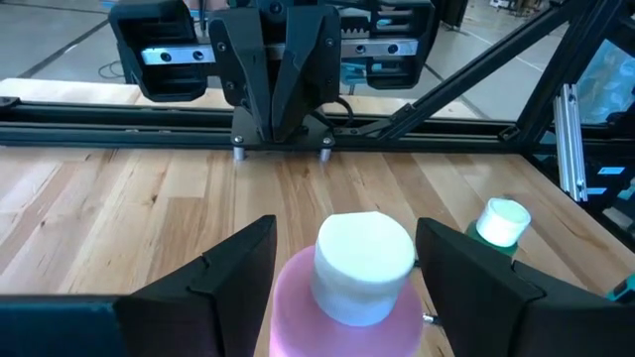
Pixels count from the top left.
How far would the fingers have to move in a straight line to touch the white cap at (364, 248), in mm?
around 24mm
